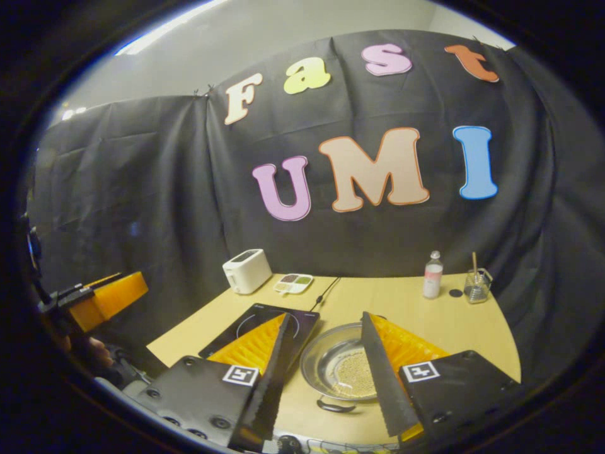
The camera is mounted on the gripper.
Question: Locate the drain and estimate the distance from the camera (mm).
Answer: This photo doesn't show any drain.

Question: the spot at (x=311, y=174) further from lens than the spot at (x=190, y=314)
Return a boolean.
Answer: False

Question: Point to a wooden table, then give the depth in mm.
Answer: (x=411, y=314), 538 millimeters

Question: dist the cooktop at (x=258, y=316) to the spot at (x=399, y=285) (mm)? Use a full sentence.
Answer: distance from the cooktop at (x=258, y=316) to the spot at (x=399, y=285) is roughly 563 millimeters

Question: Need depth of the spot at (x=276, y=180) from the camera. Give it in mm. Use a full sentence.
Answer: From where the picture was taken, the spot at (x=276, y=180) is about 843 millimeters away.

